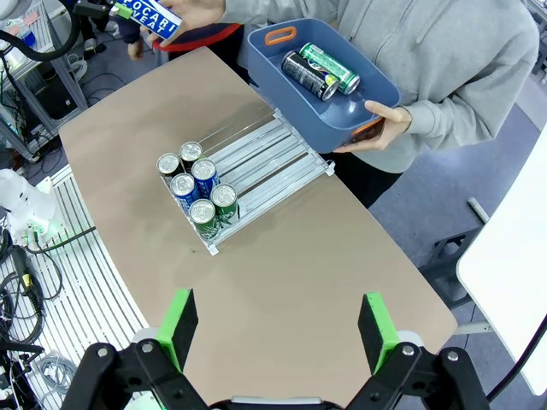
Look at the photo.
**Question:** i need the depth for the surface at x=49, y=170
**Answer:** 1.681 m

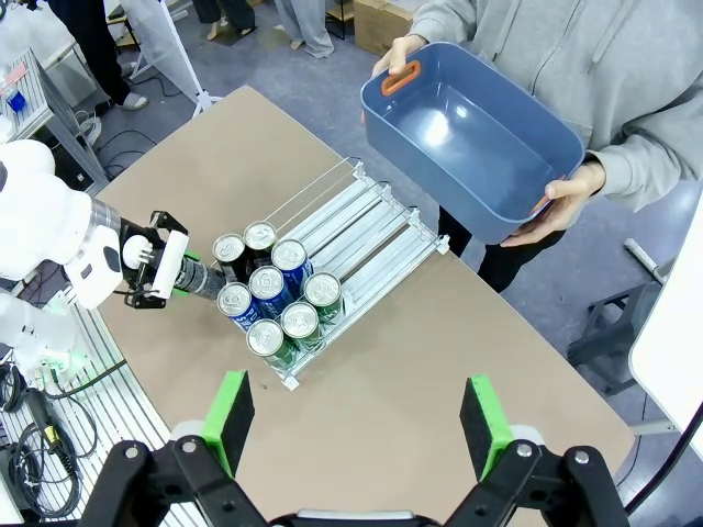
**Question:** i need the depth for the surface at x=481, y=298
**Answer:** 0.678 m

